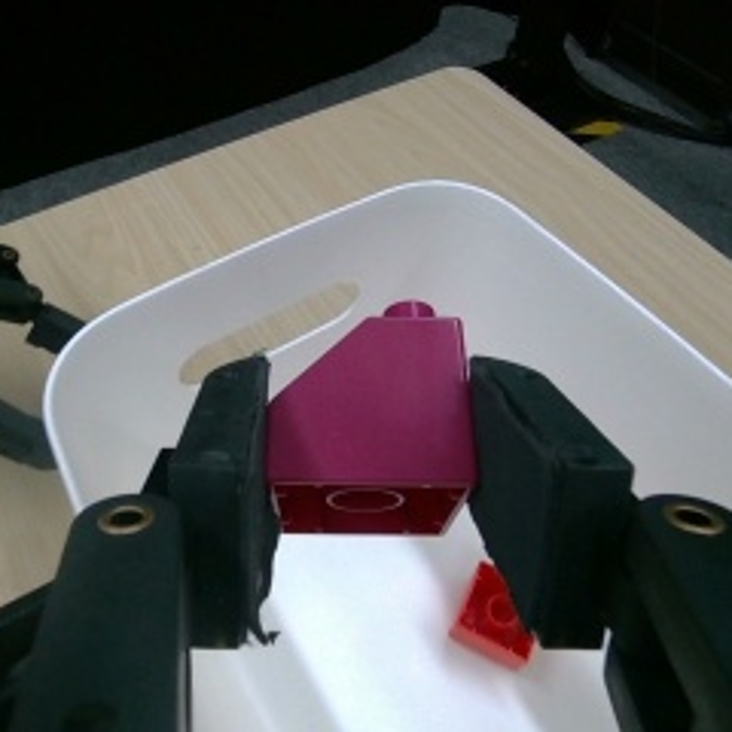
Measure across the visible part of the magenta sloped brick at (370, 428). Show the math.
True size ≈ 3.5 cm
Edge pixels: (370, 318), (370, 532)
Size in the image = 532 - 318 = 214 px
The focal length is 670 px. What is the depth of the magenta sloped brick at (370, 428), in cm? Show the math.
Depth = focal length × true size / size in the image = 670 × 3.5 / 214 = 11.0 cm
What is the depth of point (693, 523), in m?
0.069
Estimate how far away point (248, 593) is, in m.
0.077
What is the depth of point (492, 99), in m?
0.543
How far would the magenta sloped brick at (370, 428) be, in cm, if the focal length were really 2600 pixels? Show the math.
Depth = focal length × true size / size in the image = 2600 × 3.5 / 214 = 42.5 cm
